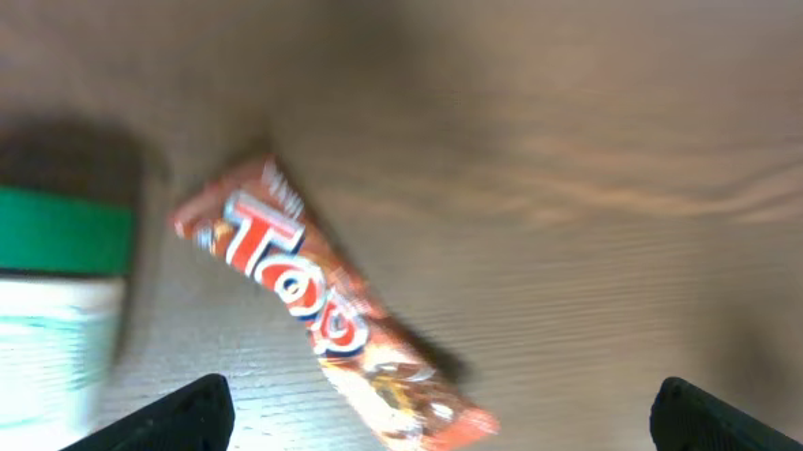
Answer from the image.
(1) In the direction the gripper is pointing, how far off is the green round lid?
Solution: 0.058 metres
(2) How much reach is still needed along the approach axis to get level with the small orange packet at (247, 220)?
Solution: 0.108 metres
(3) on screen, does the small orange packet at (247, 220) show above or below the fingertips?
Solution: above
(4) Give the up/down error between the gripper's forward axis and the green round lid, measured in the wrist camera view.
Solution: 0.013 metres up
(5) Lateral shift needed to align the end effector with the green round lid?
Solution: 0.119 metres left
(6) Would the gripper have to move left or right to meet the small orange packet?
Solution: left
